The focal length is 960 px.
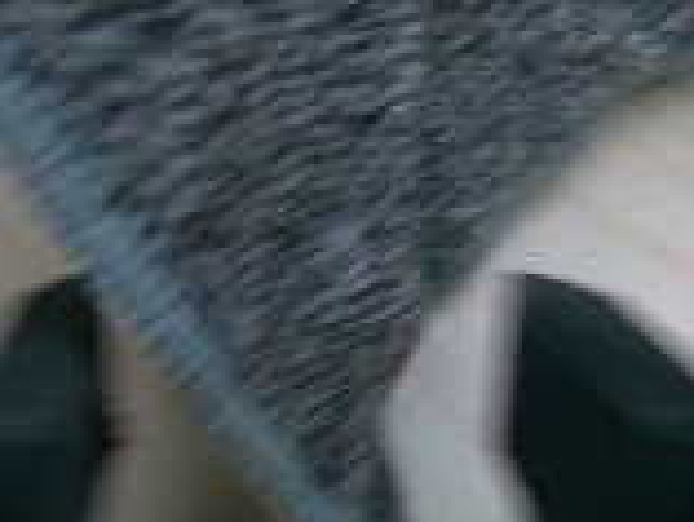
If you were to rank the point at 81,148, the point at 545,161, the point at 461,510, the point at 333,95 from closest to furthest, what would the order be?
1. the point at 81,148
2. the point at 333,95
3. the point at 461,510
4. the point at 545,161

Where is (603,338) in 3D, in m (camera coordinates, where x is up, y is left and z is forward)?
(-0.007, -0.021, 0.085)

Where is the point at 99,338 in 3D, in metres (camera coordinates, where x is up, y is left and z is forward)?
(-0.007, 0.021, 0.081)

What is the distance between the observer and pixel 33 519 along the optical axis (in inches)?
2.64

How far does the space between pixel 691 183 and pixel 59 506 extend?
12.2 cm

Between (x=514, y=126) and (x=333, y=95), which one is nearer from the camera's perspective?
(x=333, y=95)

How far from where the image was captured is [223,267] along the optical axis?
0.294 feet

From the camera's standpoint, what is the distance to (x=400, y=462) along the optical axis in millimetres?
132

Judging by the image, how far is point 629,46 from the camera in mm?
156

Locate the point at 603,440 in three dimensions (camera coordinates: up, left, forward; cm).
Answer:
(-1.4, -2.0, 7.7)

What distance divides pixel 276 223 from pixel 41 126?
0.027 m

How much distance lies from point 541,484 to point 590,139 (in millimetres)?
85

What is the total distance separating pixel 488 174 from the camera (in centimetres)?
14.4

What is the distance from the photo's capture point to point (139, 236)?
0.266 feet

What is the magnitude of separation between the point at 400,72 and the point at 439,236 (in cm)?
3.8

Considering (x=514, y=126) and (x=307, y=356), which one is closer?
(x=307, y=356)

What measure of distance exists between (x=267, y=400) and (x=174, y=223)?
0.023 metres

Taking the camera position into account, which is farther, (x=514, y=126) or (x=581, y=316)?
(x=514, y=126)

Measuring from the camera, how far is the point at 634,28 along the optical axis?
156 mm

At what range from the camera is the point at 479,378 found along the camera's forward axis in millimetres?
139

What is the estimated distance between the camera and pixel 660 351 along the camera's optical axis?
83mm

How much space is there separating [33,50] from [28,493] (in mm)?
34

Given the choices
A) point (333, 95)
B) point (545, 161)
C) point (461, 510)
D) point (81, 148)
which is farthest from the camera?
point (545, 161)
